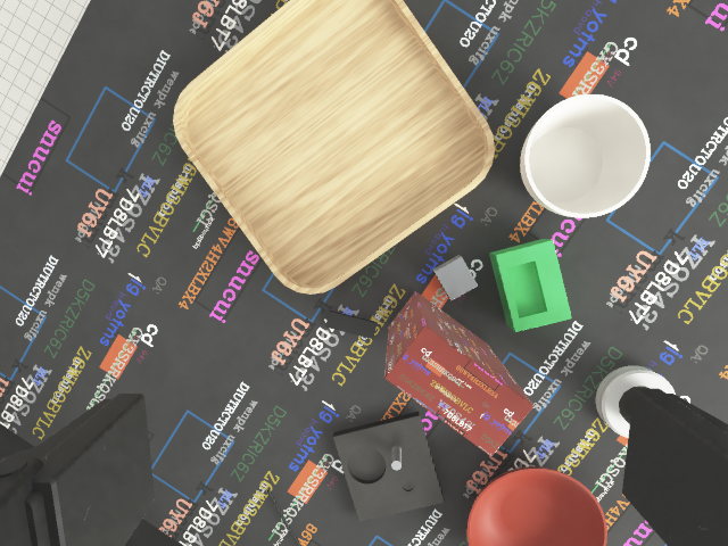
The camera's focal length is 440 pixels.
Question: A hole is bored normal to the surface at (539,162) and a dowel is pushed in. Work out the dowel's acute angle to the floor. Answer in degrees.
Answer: Around 90 deg

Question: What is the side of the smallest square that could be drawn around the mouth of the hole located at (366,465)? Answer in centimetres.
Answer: Around 5.1 centimetres

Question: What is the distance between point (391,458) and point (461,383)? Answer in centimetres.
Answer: Around 23.4 centimetres

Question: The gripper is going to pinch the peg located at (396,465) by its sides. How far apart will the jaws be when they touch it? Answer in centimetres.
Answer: Around 1.3 centimetres

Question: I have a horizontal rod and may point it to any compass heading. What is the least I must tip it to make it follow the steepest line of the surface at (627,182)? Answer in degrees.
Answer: Around 83 deg

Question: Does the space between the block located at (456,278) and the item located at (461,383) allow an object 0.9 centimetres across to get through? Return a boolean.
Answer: True

